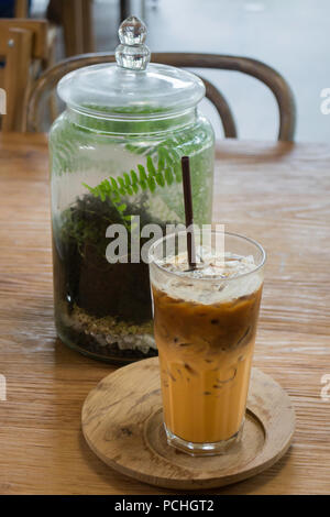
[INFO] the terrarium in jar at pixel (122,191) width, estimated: 13.2 centimeters.
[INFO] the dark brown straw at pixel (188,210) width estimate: 0.5 centimeters.
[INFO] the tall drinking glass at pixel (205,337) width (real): 7.4 centimeters.
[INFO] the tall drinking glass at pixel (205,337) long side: 16.7 centimeters.
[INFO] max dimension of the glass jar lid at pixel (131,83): 11.7 centimeters.
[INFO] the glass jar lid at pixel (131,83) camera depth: 89.6 centimeters.
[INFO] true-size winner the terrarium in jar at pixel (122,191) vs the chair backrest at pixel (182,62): The chair backrest.
